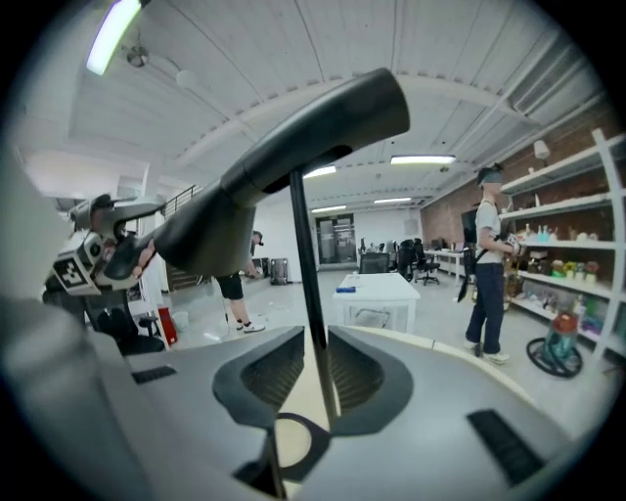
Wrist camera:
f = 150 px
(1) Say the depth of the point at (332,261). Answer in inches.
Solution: ~199.3 inches
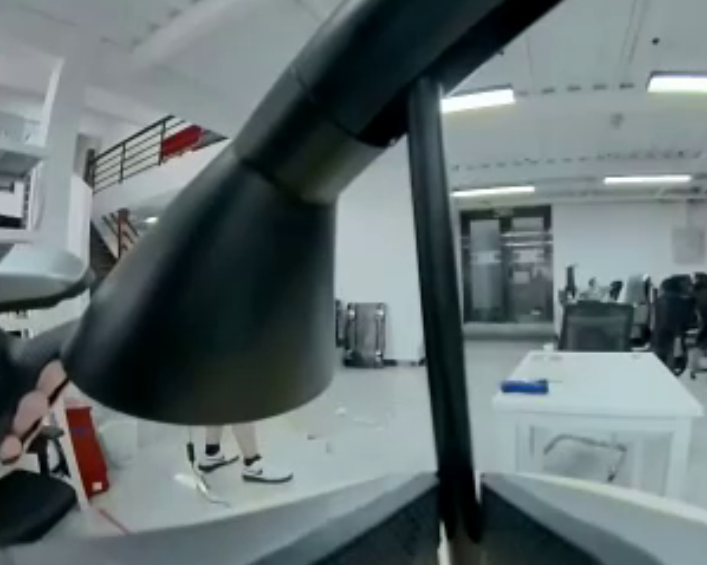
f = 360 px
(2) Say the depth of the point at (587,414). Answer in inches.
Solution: ~30.4 inches
